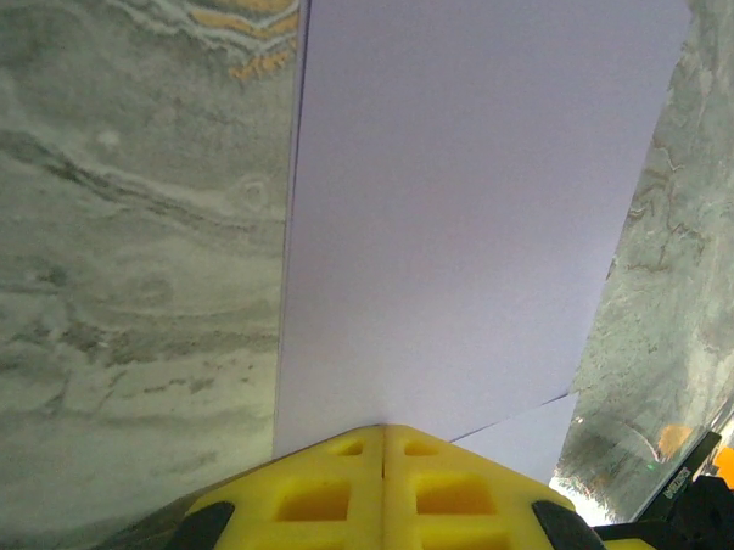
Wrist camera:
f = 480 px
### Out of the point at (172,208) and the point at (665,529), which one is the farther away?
point at (665,529)

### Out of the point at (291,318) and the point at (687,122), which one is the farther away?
point at (687,122)

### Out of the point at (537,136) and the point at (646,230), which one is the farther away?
point at (646,230)

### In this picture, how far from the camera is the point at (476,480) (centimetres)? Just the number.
7.0

